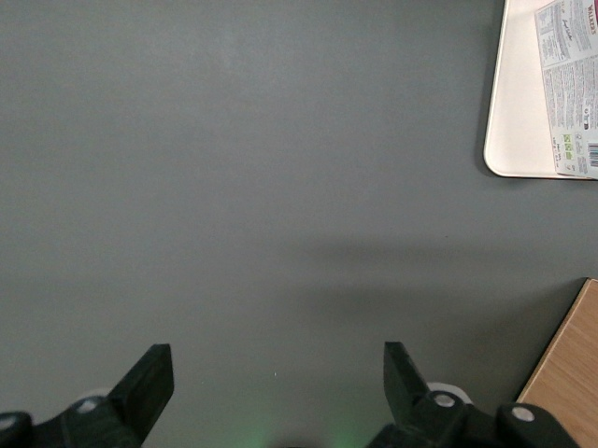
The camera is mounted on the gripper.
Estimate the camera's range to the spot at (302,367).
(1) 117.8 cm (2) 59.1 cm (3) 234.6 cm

(2) 59.1 cm

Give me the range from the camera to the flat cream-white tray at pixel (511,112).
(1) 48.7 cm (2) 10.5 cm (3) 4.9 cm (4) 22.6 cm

(1) 48.7 cm

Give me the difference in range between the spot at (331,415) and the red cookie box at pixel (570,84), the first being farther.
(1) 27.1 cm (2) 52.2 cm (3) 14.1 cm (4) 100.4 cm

(3) 14.1 cm

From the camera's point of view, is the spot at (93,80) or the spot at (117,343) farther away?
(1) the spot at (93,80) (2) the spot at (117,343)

(2) the spot at (117,343)

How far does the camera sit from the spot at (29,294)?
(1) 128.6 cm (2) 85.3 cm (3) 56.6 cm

(3) 56.6 cm

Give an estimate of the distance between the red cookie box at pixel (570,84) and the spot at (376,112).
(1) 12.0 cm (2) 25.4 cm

(2) 25.4 cm

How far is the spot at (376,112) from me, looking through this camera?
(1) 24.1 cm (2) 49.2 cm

(2) 49.2 cm

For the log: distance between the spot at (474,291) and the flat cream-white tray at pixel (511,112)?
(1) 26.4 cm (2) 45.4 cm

(1) 26.4 cm

